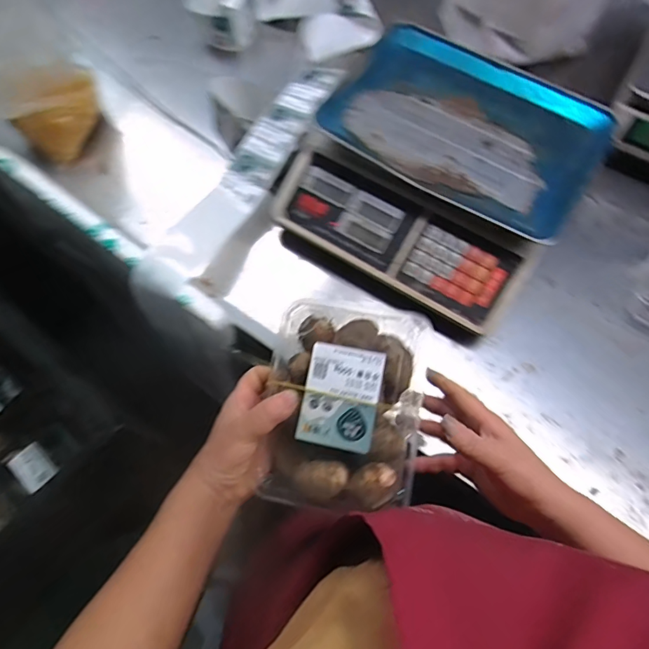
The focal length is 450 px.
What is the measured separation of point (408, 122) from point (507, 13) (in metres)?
0.239

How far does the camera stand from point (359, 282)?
1.915 feet

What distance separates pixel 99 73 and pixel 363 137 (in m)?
0.448

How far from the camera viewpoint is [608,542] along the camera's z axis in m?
0.331

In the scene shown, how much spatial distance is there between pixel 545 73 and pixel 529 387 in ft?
1.829

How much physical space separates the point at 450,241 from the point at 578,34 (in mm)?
434

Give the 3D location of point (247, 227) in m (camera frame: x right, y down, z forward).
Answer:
(-0.104, -0.130, 0.600)

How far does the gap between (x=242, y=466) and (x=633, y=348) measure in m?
0.488

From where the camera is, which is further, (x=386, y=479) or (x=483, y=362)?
(x=483, y=362)

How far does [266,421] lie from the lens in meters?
0.357

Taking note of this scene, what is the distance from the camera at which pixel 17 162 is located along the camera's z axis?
21.43 inches

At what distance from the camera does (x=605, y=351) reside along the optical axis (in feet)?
1.802

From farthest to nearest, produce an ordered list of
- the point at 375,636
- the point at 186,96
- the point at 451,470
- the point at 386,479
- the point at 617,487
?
1. the point at 186,96
2. the point at 617,487
3. the point at 451,470
4. the point at 386,479
5. the point at 375,636

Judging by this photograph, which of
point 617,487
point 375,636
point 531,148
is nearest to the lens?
point 375,636

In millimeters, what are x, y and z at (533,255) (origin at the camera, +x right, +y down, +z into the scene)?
(236, -78, 507)

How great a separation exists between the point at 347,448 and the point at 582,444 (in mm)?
315

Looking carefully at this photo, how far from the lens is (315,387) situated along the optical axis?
1.214ft

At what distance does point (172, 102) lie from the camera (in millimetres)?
688

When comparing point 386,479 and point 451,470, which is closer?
point 386,479

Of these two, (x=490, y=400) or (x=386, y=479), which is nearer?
(x=386, y=479)

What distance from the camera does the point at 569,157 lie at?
542 millimetres

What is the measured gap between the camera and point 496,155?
536mm

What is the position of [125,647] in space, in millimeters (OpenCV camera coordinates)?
(-124, 202, 280)
